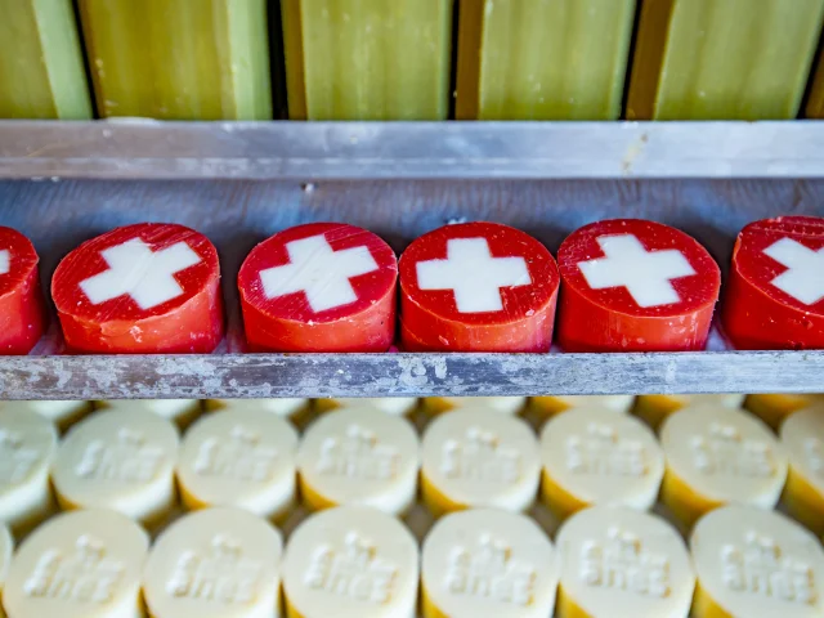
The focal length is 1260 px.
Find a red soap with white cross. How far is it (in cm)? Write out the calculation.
Location: (140, 292)
Endpoints: (53, 298), (219, 287)
Span in pixels = sqrt((219 - 53)^2 + (298 - 287)^2) = 166 px
Actual span ≈ 6.6 cm
Distance from the camera = focal length * actual span / span in pixels = 1260 * 6.6 / 166 = 50.1 cm
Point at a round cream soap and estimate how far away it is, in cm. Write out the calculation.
Location: (719, 461)
Endpoints: (666, 458), (786, 465)
Span in pixels = sqrt((786 - 666)^2 + (465 - 458)^2) = 120 px
Actual span ≈ 5.4 cm
Distance from the camera = focal length * actual span / span in pixels = 1260 * 5.4 / 120 = 56.7 cm
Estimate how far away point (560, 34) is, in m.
0.481
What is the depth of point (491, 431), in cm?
58.4
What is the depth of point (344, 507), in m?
0.554
